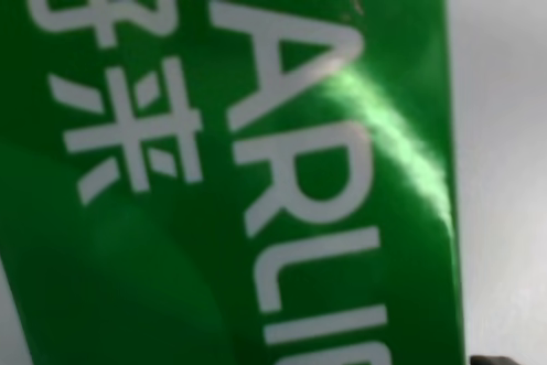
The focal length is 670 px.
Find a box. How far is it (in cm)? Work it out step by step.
Position in the image: (221, 277)
Endpoints: (3, 264), (458, 264)
Span in the image = 458 - 3 = 455 px
True span ~ 5.7 cm
Depth = focal length * true span / span in the image = 670 * 5.7 / 455 = 8.4 cm
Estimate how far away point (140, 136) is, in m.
0.079
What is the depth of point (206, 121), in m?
0.079
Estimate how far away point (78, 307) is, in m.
0.085
